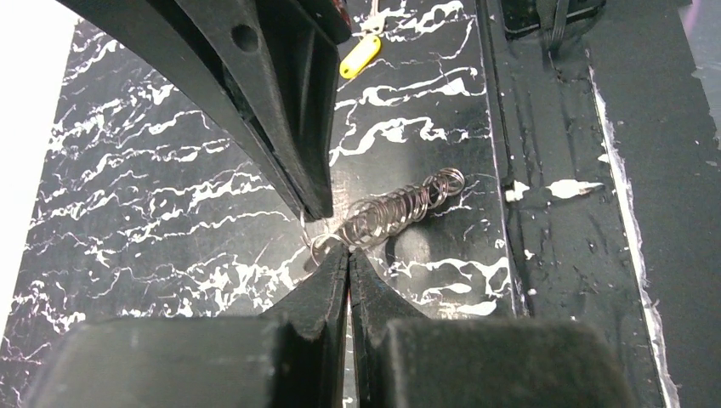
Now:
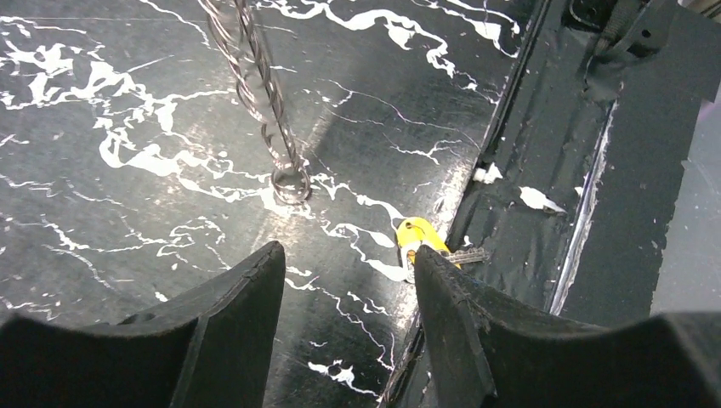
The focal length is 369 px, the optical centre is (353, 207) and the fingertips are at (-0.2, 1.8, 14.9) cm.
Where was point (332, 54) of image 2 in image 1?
[360, 178]
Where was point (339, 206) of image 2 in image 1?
[417, 279]
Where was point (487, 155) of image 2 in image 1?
[507, 177]
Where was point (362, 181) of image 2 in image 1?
[423, 253]
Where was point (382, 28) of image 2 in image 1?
[381, 138]
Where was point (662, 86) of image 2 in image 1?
[628, 26]
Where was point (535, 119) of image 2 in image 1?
[530, 125]
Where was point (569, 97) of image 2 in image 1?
[548, 90]
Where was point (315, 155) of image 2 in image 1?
[383, 252]
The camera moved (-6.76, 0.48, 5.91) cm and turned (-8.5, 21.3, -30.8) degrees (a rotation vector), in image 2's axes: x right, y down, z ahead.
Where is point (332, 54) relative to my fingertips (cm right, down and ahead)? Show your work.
Match in image 1: (360, 178)
Lens distortion: small
Without the rotation = (360, 178) rotated by (8.5, -21.3, 30.8) degrees = (254, 91)
Parallax in x = 254 - 332 = -78 px
Pixels from centre = 254 - 353 = -99 px
Depth = (focal length * move right - pixels from centre * move ahead) / parallax = (369 * (-6.76) - (-99) * 5.91) / (-78) = (-2494.44 - (-585.09)) / (-78) = -1909.35 / (-78) = 24.5 cm
Right of the camera = (x - centre x) * depth / focal length = (332 - 353) * 24.5 / 369 = -1.4 cm
Down from the camera = (y - centre y) * depth / focal length = (54 - 207) * 24.5 / 369 = -10.2 cm
Offset = (right, down, depth) - fingertips = (-1.4, -10.2, 24.5) - (-0.2, 1.8, 14.9) = (-1.2, -12.0, 9.6) cm
Between the fingers? no
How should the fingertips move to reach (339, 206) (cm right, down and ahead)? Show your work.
Match in image 1: (417, 279)
Lens distortion: small
Without the rotation = (417, 279) rotated by (8.5, -21.3, 30.8) degrees = (253, 212)
Parallax in x = 253 - 339 = -86 px
Pixels from centre = 253 - 353 = -100 px
Depth = (focal length * move right - pixels from centre * move ahead) / parallax = (369 * (-6.76) - (-100) * 5.91) / (-86) = (-2494.44 - (-591)) / (-86) = -1903.44 / (-86) = 22.1 cm
Right of the camera = (x - centre x) * depth / focal length = (339 - 353) * 22.1 / 369 = -0.8 cm
Down from the camera = (y - centre y) * depth / focal length = (206 - 207) * 22.1 / 369 = -0.1 cm
Offset = (right, down, depth) - fingertips = (-0.8, -0.1, 22.1) - (-0.2, 1.8, 14.9) = (-0.6, -1.9, 7.2) cm
Between the fingers? no
